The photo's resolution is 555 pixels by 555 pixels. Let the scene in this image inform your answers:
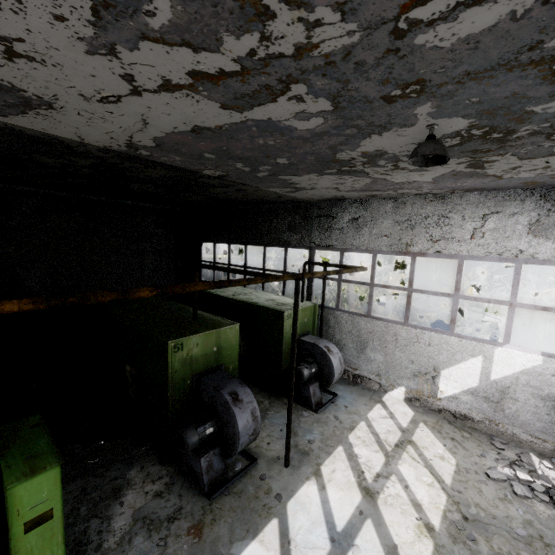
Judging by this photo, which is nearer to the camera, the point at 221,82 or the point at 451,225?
the point at 221,82

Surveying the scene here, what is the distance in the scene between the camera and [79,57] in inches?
107

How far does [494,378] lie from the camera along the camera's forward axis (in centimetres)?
790

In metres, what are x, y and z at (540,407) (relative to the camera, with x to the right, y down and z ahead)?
(6.94, 3.42, 7.31)

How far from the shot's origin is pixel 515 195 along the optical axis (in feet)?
24.1

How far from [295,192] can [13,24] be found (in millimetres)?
7623

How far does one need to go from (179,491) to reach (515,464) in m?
8.04

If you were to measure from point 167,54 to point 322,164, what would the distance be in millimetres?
3907

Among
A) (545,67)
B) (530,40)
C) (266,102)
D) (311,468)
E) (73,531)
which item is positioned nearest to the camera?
(530,40)

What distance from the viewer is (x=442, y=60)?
2.50m

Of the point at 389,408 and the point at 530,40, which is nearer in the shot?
the point at 530,40

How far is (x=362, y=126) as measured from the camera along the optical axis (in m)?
3.96

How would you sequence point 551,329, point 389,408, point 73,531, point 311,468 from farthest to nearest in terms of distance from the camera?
1. point 551,329
2. point 389,408
3. point 311,468
4. point 73,531

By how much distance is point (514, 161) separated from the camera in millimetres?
5160

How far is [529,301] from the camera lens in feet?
79.6

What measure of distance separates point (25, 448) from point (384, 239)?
9.87 metres

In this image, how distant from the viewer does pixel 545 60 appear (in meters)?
2.43

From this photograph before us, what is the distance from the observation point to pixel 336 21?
83.4 inches

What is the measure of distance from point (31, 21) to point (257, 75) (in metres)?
1.90

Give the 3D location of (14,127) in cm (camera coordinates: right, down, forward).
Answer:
(-446, -253, 470)

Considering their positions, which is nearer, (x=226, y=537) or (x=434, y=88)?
(x=434, y=88)

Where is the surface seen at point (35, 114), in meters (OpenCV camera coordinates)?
(-3.60, -2.42, 4.12)

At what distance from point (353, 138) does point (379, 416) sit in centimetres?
800
